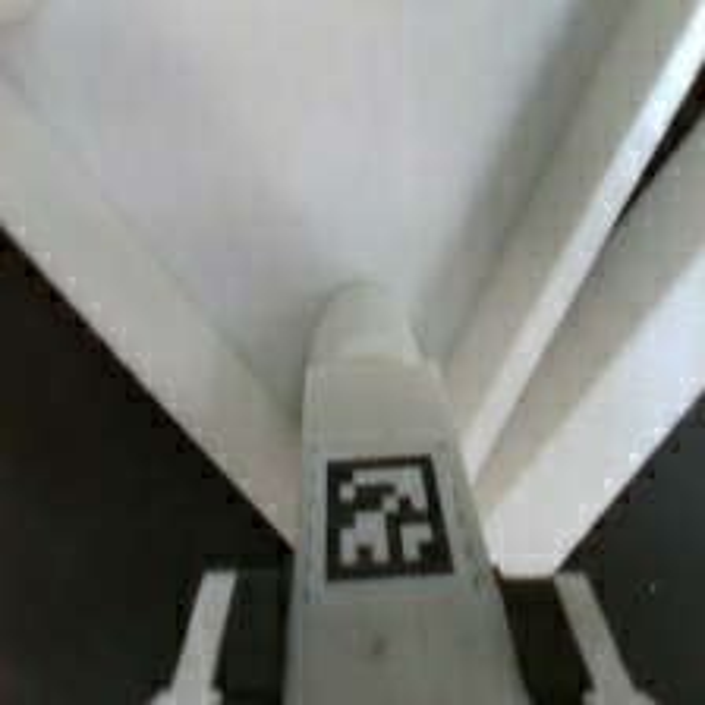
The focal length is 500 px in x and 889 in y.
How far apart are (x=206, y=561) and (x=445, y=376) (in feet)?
0.278

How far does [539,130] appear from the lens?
5.67 inches

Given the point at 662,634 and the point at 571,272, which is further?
the point at 662,634

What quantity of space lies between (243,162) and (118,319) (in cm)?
4.1

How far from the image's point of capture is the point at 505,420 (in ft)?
0.484

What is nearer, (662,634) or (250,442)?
(250,442)

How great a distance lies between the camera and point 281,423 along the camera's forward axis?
0.152 meters

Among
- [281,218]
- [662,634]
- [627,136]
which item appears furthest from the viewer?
[662,634]

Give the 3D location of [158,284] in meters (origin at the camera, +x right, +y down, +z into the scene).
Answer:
(-0.057, -0.010, 0.144)

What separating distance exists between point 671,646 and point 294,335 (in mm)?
154

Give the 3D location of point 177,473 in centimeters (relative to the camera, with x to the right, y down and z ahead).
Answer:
(-5.7, 2.2, 15.7)

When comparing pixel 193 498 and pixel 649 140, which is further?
pixel 193 498

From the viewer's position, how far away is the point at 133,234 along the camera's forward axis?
0.466 feet

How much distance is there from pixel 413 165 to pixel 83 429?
4.30 inches

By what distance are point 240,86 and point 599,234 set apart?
0.096 m

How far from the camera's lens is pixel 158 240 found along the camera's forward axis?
0.143 metres

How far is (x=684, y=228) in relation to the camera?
5.22 inches

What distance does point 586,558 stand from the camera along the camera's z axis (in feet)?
0.572

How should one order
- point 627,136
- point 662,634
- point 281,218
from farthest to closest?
point 662,634 → point 281,218 → point 627,136

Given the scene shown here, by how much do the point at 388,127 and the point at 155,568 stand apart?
108mm

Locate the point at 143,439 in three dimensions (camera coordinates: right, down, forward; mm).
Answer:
(-66, 16, 154)

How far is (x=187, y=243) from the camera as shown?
144 mm

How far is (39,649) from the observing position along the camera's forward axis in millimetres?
165
